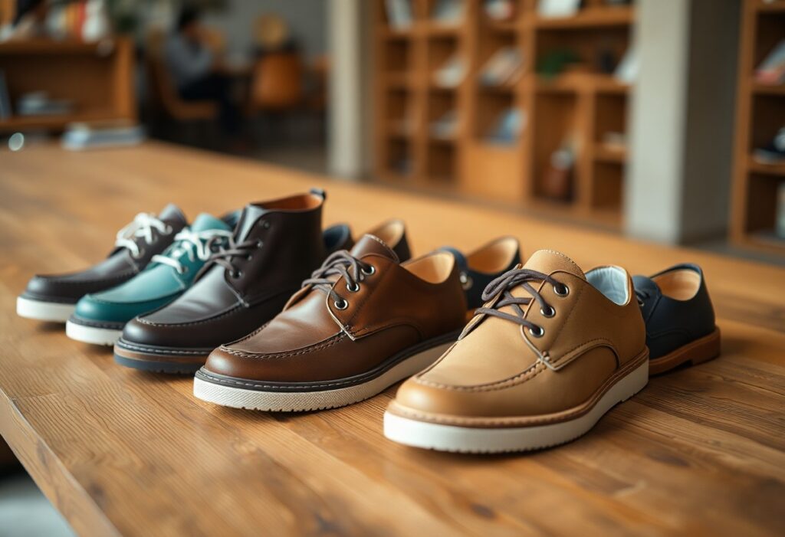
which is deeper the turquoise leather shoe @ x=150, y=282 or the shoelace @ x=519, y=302 the turquoise leather shoe
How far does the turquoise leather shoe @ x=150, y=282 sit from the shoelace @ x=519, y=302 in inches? 14.8 in
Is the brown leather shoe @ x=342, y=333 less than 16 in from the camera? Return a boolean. false
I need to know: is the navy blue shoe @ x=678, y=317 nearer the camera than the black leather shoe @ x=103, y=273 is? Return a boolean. true
